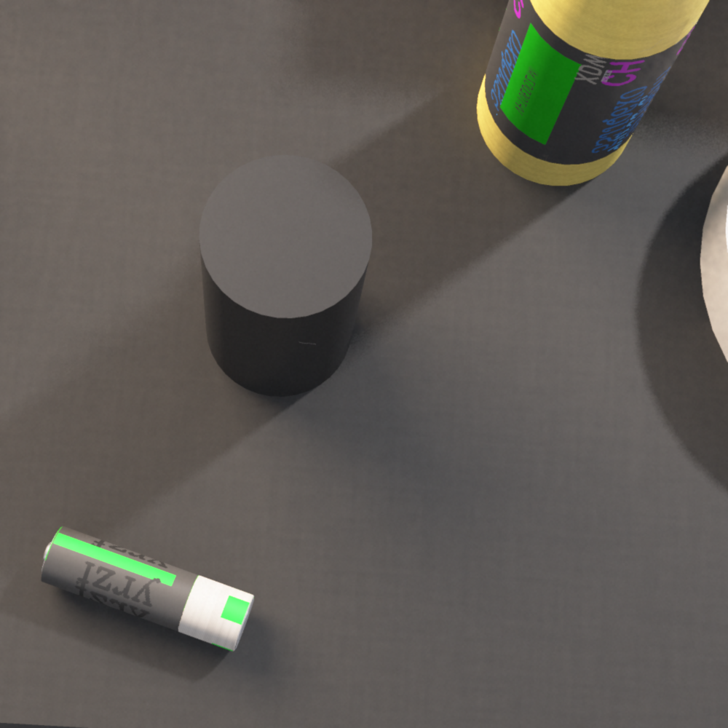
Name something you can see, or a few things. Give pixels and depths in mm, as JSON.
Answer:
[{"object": "cylinder", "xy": [282, 272], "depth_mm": 355}]

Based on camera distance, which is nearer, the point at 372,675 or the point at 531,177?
the point at 372,675

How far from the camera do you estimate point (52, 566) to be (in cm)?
39.0

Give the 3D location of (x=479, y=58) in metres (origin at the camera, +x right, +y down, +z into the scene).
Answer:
(0.032, -0.084, 0.448)

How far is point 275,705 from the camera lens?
15.68 inches

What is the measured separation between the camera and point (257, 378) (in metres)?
0.404

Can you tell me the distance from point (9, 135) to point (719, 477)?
0.678ft

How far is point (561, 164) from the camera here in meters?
0.425

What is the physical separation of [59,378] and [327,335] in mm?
81

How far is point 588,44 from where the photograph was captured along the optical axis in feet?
1.189

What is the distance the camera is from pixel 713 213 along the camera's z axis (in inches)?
16.93

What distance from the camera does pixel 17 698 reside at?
0.394 m

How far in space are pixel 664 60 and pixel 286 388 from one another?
122mm

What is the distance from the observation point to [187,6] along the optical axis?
446mm

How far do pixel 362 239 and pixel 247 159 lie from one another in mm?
87

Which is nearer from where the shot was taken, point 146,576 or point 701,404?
point 146,576

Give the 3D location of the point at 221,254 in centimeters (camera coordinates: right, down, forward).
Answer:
(-3.1, -2.4, 35.5)

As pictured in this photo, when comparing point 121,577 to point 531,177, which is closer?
point 121,577
